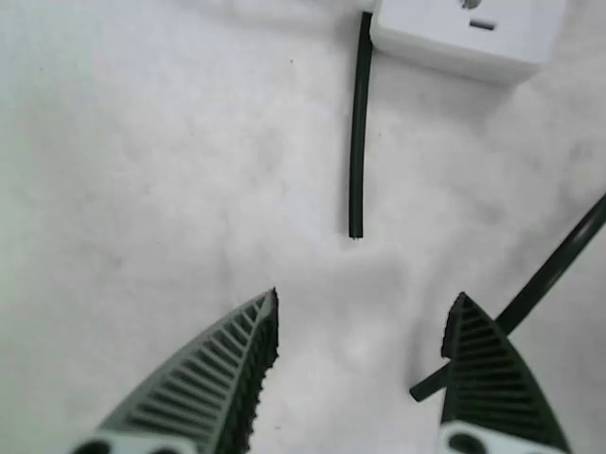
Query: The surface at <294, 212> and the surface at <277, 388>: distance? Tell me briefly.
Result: Around 5.7 cm, point to point.
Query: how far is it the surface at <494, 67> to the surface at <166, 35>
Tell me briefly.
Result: About 9.4 cm apart.
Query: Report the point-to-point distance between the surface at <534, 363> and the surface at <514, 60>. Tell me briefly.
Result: Around 8.8 cm, point to point.
